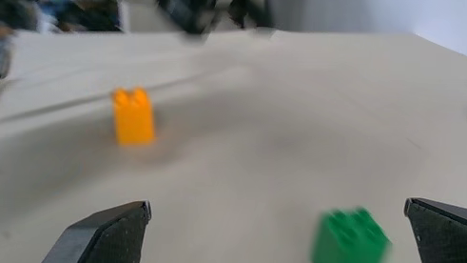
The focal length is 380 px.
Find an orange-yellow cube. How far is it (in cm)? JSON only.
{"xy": [133, 121], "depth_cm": 30.8}
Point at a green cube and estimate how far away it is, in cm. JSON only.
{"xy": [351, 244], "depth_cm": 19.6}
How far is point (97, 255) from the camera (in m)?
0.07
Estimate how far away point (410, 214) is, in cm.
10.4
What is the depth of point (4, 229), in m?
0.23
